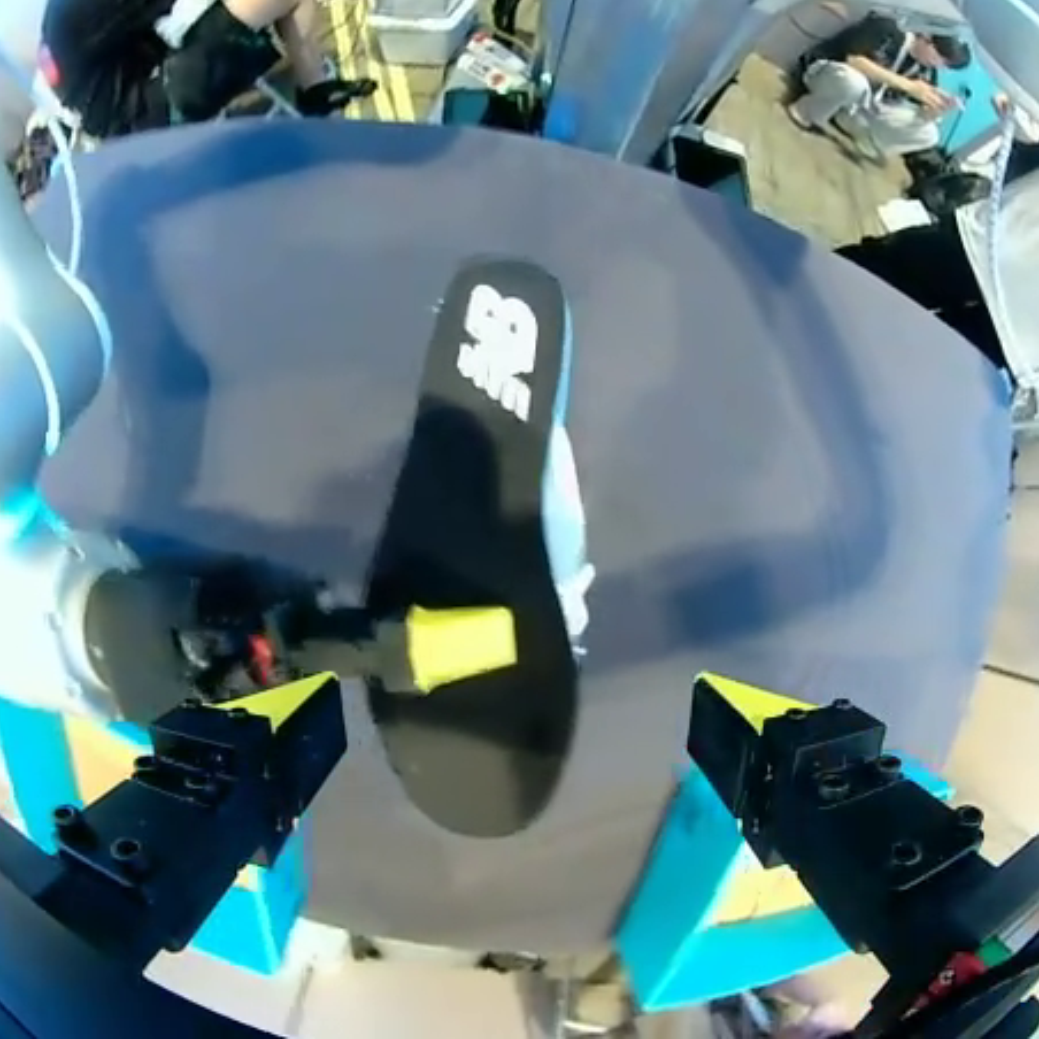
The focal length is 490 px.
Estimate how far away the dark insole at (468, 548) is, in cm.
19.0
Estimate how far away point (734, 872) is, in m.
0.309
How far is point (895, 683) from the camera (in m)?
0.482
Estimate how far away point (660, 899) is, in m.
0.385
